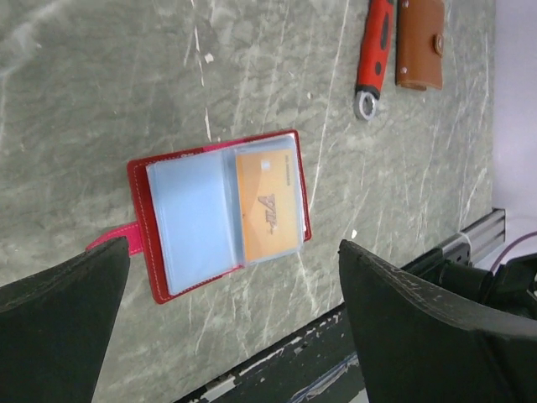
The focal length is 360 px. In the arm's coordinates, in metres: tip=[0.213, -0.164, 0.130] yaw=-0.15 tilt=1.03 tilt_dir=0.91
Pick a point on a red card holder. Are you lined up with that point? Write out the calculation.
Red card holder: at (140, 231)
Where the gripper would land if it went straight down: (125, 222)
Gap right in the picture ≈ 0.009 m
Gap up in the picture ≈ -0.006 m
Picture right, in the arm's axes = (cos(yaw), sin(yaw)) = (cos(-0.15), sin(-0.15)) = (0.989, -0.149)
Picture up, in the arm's axes = (-sin(yaw), cos(yaw)) = (0.149, 0.989)
Move = gap right · picture right + gap up · picture up = 0.009 · (0.989, -0.149) + (-0.006) · (0.149, 0.989) = (0.008, -0.007) m
Goal = tip + move = (0.213, -0.164) + (0.008, -0.007) = (0.221, -0.171) m
Length of the move = √(0.008² + (-0.007)²) = 0.011 m
Lined up (within 0.02 m)? 0.011 < 0.02, so yes
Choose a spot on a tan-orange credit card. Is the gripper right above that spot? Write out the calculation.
Tan-orange credit card: at (267, 175)
Where the gripper would land if it went straight down: (125, 222)
Gap right in the picture ≈ 0.107 m
Gap up in the picture ≈ 0.034 m
Picture right, in the arm's axes = (cos(yaw), sin(yaw)) = (cos(-0.15), sin(-0.15)) = (0.989, -0.149)
Picture up, in the arm's axes = (-sin(yaw), cos(yaw)) = (0.149, 0.989)
Move = gap right · picture right + gap up · picture up = 0.107 · (0.989, -0.149) + 0.034 · (0.149, 0.989) = (0.111, 0.018) m
Goal = tip + move = (0.213, -0.164) + (0.111, 0.018) = (0.324, -0.146) m
Length of the move = √(0.111² + 0.018²) = 0.112 m
Lined up (within 0.02 m)? 0.112 ≥ 0.02, so no
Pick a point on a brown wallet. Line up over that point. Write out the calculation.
Brown wallet: at (419, 23)
Where the gripper would land if it went straight down: (125, 222)
Gap right in the picture ≈ 0.332 m
Gap up in the picture ≈ 0.218 m
Picture right, in the arm's axes = (cos(yaw), sin(yaw)) = (cos(-0.15), sin(-0.15)) = (0.989, -0.149)
Picture up, in the arm's axes = (-sin(yaw), cos(yaw)) = (0.149, 0.989)
Move = gap right · picture right + gap up · picture up = 0.332 · (0.989, -0.149) + 0.218 · (0.149, 0.989) = (0.361, 0.166) m
Goal = tip + move = (0.213, -0.164) + (0.361, 0.166) = (0.574, 0.002) m
Length of the move = √(0.361² + 0.166²) = 0.397 m
Lined up before moving (within 0.02 m)? 0.397 ≥ 0.02, so no
